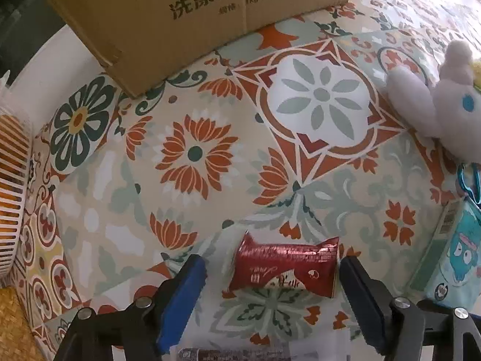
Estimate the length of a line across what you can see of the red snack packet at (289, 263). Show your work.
Actual span ≈ 5.1 cm
Opposite edges: (234, 260), (336, 267)
Span in the image = √((336 − 234)² + (267 − 260)²) = 102 px
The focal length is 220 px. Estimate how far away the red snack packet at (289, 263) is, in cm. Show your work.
Depth = focal length × actual span / span in the image = 220 × 5.1 / 102 = 11.0 cm
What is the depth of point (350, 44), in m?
0.149
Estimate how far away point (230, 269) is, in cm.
12.0
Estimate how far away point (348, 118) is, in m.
0.136
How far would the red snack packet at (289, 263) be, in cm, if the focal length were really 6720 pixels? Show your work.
Depth = focal length × actual span / span in the image = 6720 × 5.1 / 102 = 336.0 cm
